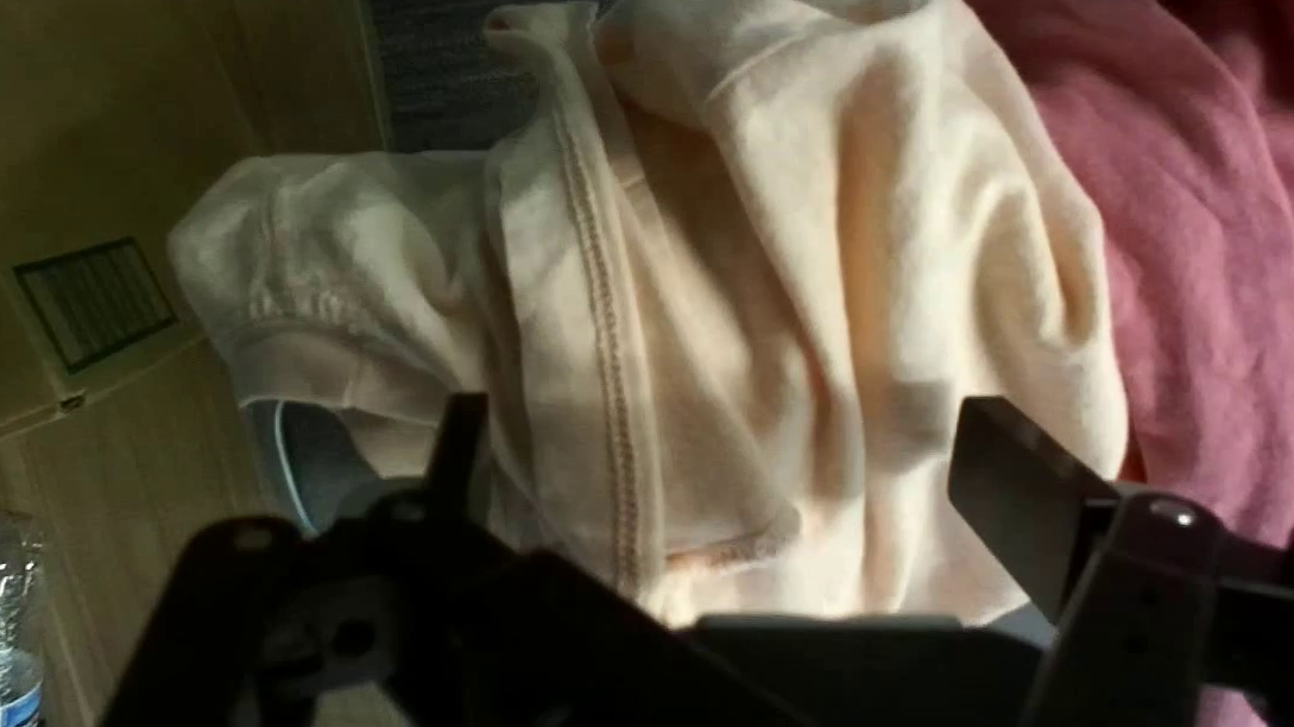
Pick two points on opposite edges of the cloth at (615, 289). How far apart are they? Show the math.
Actual size ≈ 18.7 cm
Edges: (183, 289), (1105, 289)
Size in pixels = 1105 - 183 = 922 px
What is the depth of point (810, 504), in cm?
16.4
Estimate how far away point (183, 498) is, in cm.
57.3
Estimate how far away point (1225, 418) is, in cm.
15.9
